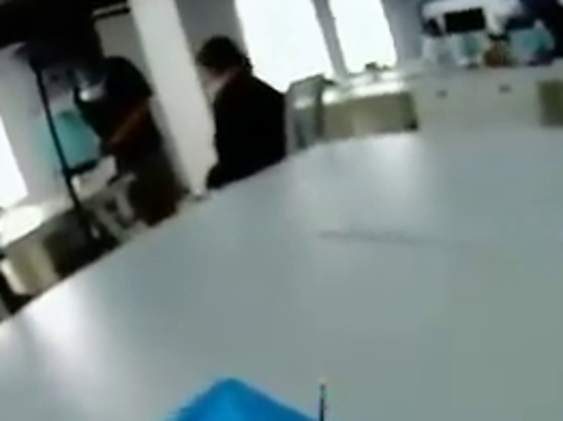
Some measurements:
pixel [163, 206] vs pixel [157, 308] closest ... pixel [157, 308]
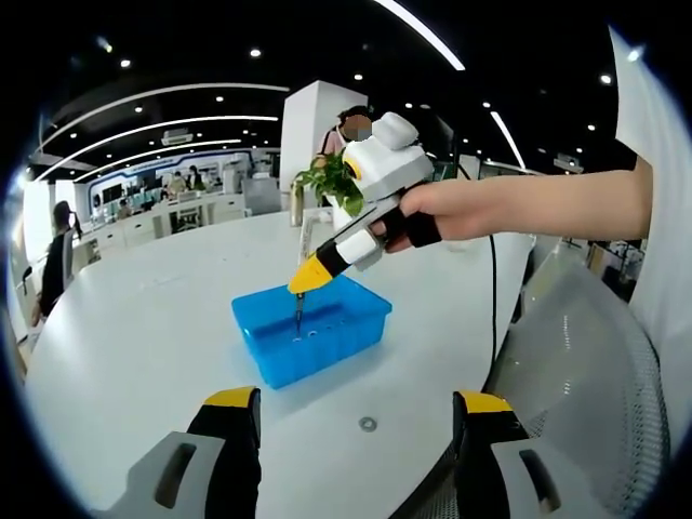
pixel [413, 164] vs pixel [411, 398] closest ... pixel [413, 164]
